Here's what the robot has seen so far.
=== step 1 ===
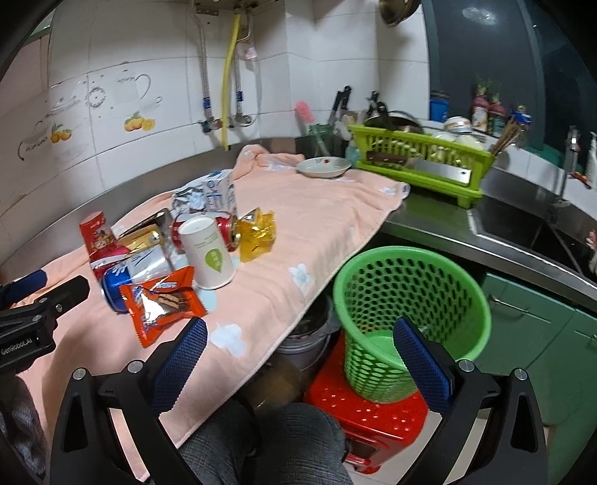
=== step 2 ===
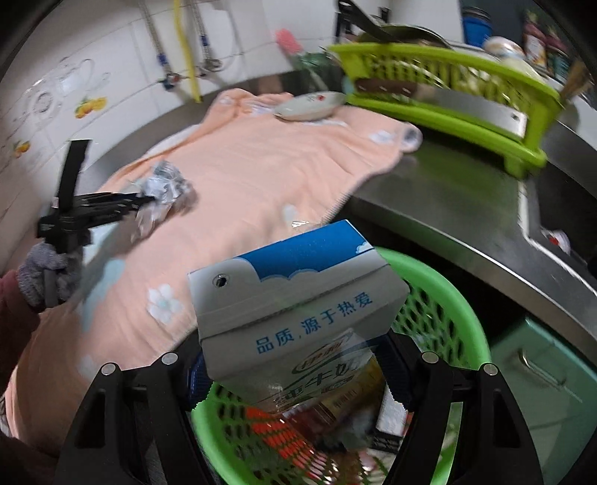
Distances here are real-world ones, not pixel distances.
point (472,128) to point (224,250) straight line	15 inches
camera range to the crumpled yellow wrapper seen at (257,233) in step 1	14 inches
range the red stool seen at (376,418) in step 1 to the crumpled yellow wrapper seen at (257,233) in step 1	17 inches
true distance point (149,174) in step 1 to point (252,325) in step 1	22 inches
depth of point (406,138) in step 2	11 inches
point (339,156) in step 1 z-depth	33 inches
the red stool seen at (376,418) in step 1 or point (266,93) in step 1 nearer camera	the red stool seen at (376,418) in step 1
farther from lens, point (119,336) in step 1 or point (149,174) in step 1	point (149,174) in step 1
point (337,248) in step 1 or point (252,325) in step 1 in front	point (252,325) in step 1
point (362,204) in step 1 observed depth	20 inches
